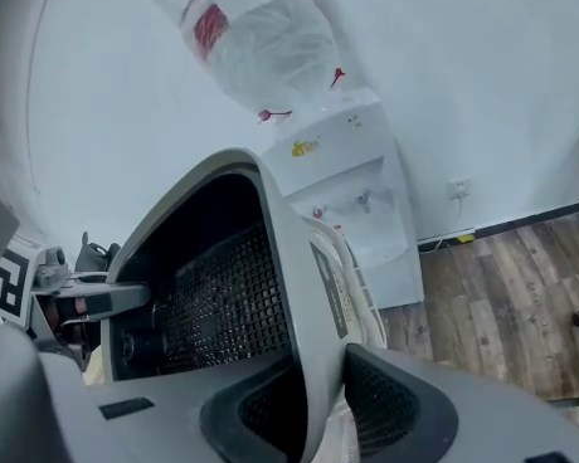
Which of these is closer to the viewer: the point at (322, 96) or the point at (453, 318)?
the point at (322, 96)
How far from the camera would you say the point at (410, 108) is?
45.2 cm
What's the z-distance of the point at (409, 339) from the camera?
62.6 cm
